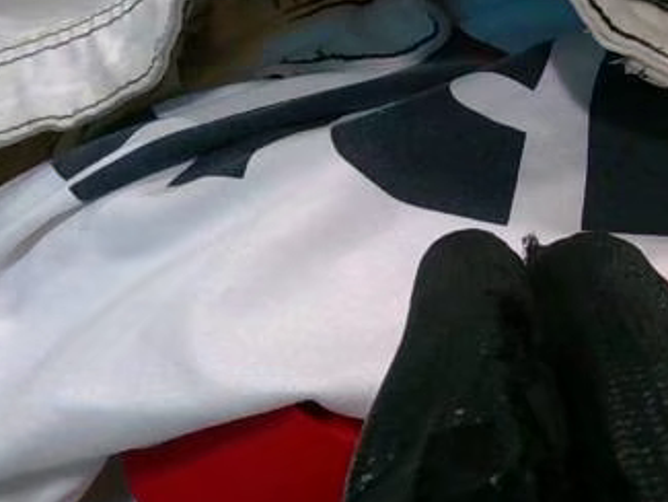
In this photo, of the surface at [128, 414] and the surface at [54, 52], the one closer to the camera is the surface at [128, 414].
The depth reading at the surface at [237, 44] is 21.7 centimeters.
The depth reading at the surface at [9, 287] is 19.6 centimeters.
